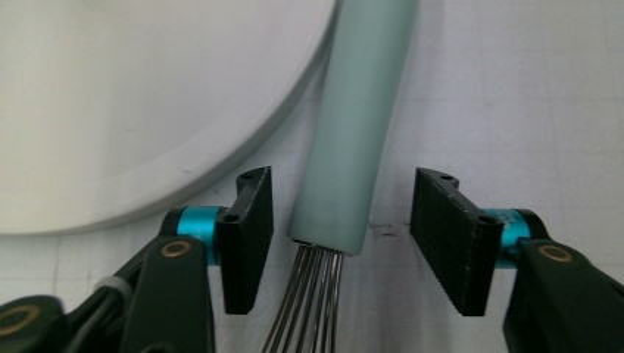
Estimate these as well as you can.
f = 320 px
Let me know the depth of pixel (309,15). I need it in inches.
4.3 in.
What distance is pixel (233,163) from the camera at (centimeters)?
11.0 cm.
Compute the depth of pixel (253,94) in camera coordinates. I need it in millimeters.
105 mm.
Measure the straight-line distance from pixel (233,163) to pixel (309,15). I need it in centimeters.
5.7 cm.
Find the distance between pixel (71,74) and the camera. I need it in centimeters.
10.8 cm.
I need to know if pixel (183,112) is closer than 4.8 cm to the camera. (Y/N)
N.
